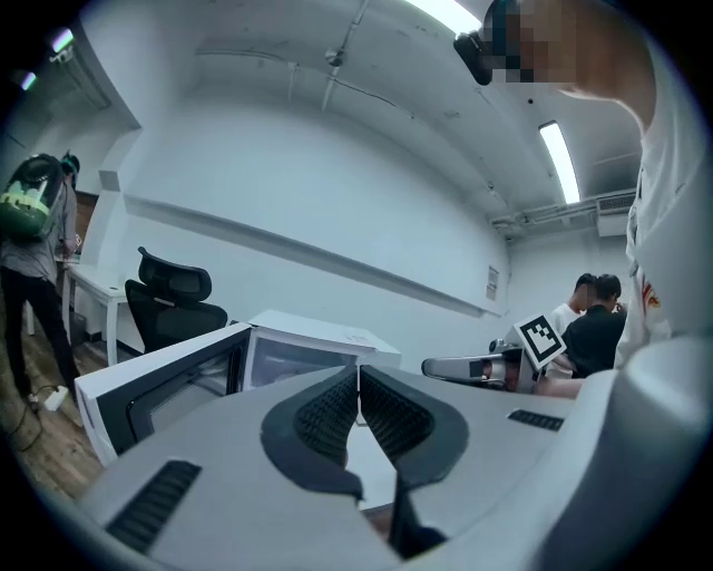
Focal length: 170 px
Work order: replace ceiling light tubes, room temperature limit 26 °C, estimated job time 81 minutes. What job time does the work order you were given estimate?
The work order estimates a job time of 81 minutes.
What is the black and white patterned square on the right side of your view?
It is a fiducial marker, a square printed code that cameras can detect.
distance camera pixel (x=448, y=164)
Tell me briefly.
About 5.9 ft from the camera.
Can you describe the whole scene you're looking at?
I'm in a white-walled indoor room with ceiling lights and a wood-look floor, and my gripper's dark jaws are in the foreground. Behind them are a white appliance with its door open, an office chair and a white table. Several people are around the room, including one on the left wearing a backpack and one close by on the right.
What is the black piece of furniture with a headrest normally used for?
It is an office chair, normally used for sitting on at a desk.
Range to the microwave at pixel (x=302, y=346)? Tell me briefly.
Roughly 1.3 ft.
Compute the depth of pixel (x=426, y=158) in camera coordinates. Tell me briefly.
6.0 ft or so.
